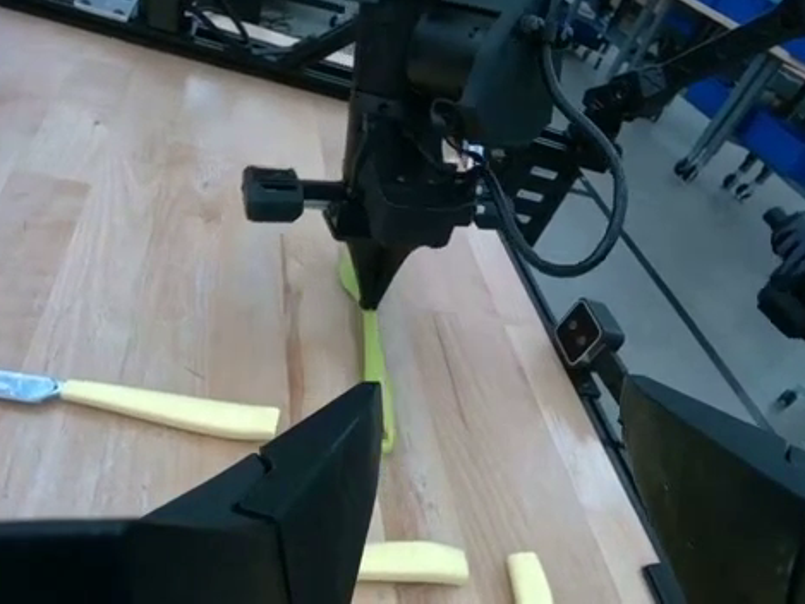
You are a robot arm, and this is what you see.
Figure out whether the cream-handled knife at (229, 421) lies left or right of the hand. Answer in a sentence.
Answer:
Aligning the TCP with the cream-handled knife at (229, 421) requires a shift to the left.
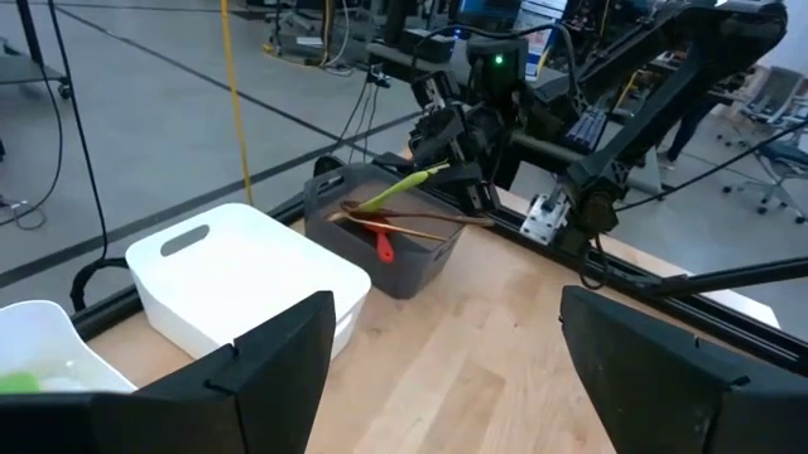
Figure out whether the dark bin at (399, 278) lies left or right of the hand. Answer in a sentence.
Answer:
Aligning the TCP with the dark bin at (399, 278) requires a shift to the left.
